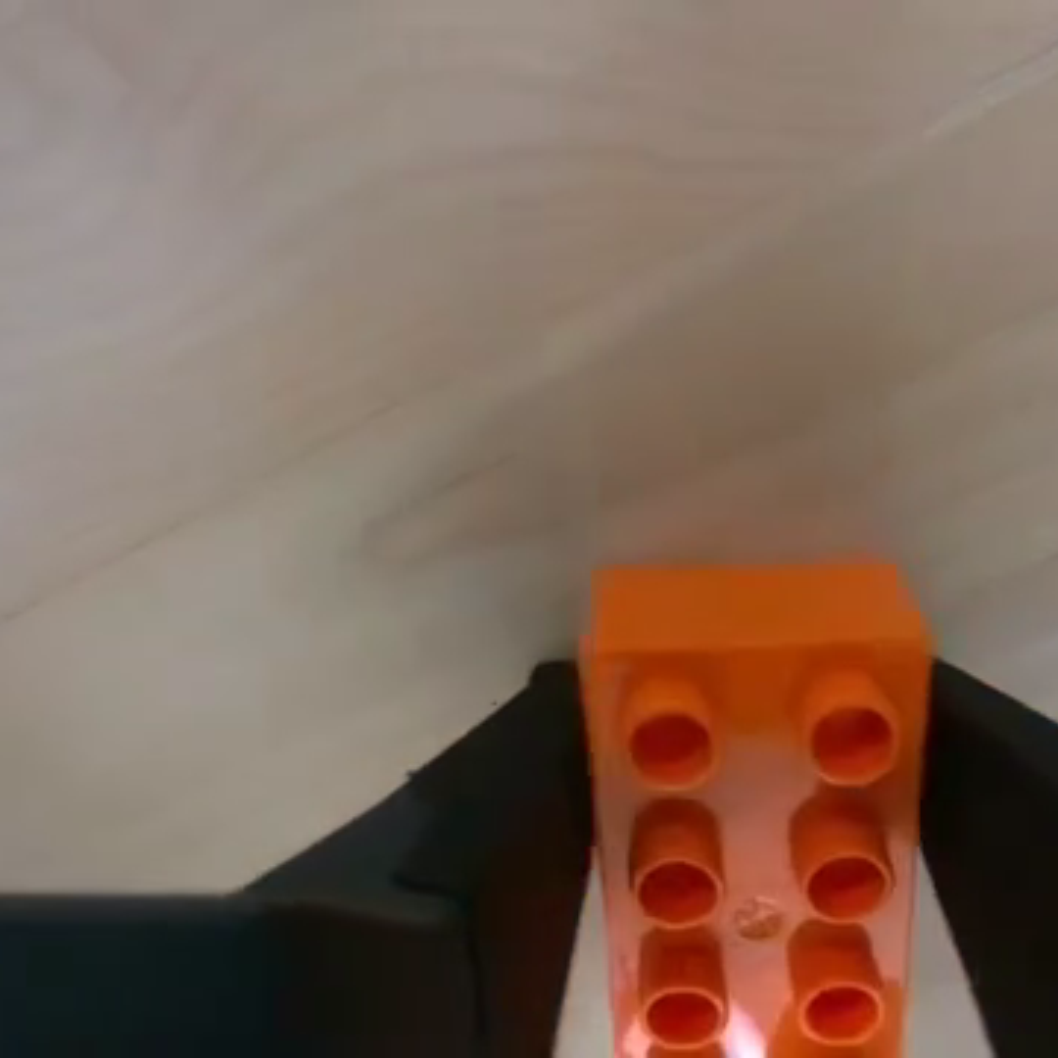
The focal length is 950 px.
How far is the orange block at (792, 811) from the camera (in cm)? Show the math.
Real span ≈ 3.1 cm
Edge pixels: (598, 811), (915, 811)
Span in pixels = 915 − 598 = 317 px
Distance = focal length × real span ÷ span in pixels = 950 × 3.1 ÷ 317 = 9.3 cm
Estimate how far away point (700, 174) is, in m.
0.091
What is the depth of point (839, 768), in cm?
8.6
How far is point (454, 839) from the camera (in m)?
0.065
